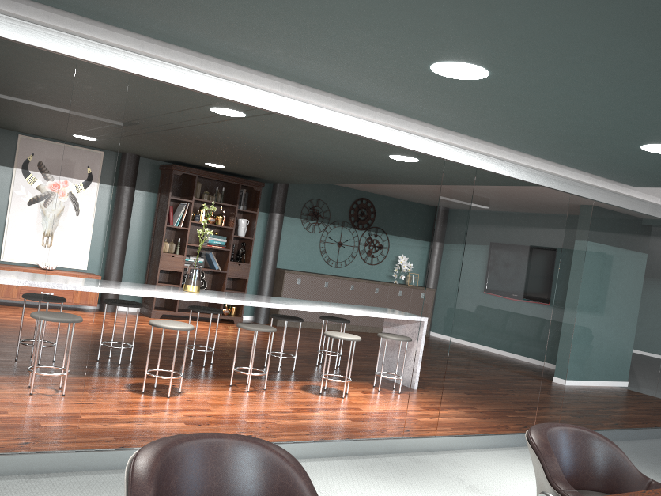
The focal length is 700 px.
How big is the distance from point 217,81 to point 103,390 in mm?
2506

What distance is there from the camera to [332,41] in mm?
2836

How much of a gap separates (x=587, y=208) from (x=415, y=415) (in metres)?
2.11

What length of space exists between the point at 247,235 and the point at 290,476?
27.8ft

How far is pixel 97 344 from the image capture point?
6618mm

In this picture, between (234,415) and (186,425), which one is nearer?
(186,425)

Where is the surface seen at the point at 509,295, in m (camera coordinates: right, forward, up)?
(1.25, 4.85, -0.33)

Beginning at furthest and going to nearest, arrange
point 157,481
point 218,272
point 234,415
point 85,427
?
point 218,272 > point 234,415 > point 85,427 > point 157,481

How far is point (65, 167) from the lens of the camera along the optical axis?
10.5 ft

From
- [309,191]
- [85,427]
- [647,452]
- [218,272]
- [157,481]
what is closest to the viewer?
[157,481]

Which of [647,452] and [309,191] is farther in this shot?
[309,191]

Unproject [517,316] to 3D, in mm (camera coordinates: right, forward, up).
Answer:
(1323, 4919, -487)

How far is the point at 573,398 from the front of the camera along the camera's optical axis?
536cm

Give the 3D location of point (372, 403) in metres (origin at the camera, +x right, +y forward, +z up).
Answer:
(0.35, 5.79, -1.29)

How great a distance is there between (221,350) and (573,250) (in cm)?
379

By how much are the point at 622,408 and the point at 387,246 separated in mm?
6262

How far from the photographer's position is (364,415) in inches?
208

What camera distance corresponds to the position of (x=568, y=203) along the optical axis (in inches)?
202

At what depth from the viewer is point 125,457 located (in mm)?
3414

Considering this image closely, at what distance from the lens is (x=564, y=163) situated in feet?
15.7

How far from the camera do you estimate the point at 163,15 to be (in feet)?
9.35

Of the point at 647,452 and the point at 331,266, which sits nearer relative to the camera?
the point at 647,452

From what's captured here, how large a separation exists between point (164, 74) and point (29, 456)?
1.86 meters
